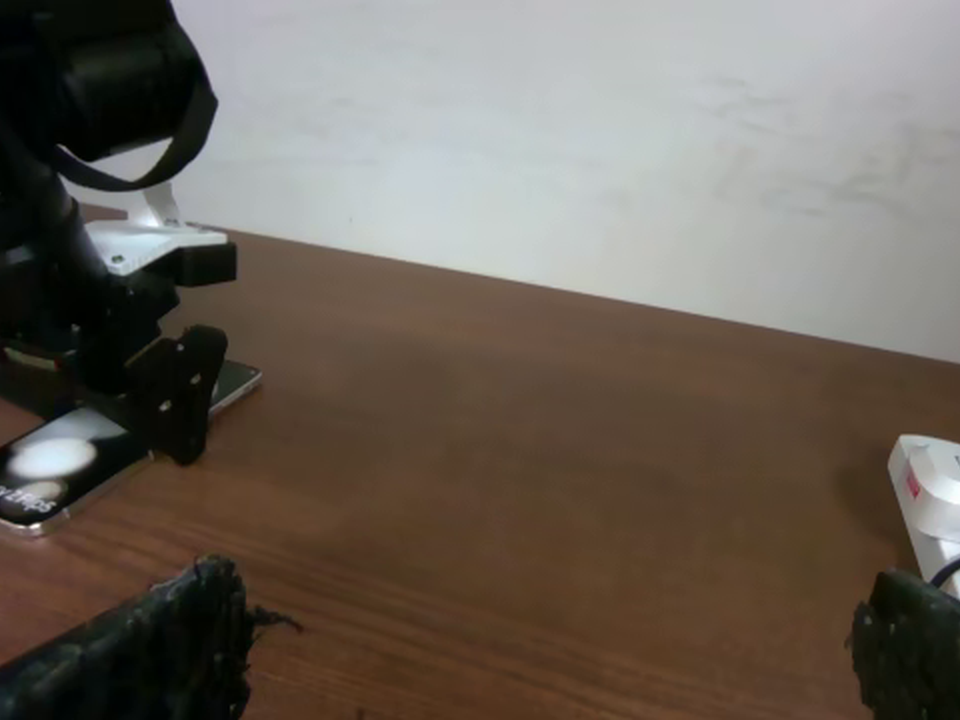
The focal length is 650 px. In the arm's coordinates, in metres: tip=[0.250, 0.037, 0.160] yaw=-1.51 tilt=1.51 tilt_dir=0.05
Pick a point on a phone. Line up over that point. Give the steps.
Phone: at (35, 481)
Spot straight below the gripper: below the image
Gap right in the image ≈ -0.263 m
Gap up in the image ≈ 0.197 m
Image right, in the arm's axes = (cos(yaw), sin(yaw)) = (cos(-1.51), sin(-1.51)) = (0.061, -0.998)
Image up, in the arm's axes = (-sin(yaw), cos(yaw)) = (0.998, 0.061)
Move = gap right × image right + gap up × image up = -0.263 × (0.061, -0.998) + 0.197 × (0.998, 0.061) = (0.181, 0.274) m
Target = tip + move = (0.250, 0.037) + (0.181, 0.274) = (0.431, 0.311) m
Distance to move = √(0.181² + 0.274²) = 0.328 m
Lined up to begin with (within 0.02 m)? 0.328 ≥ 0.02, so no
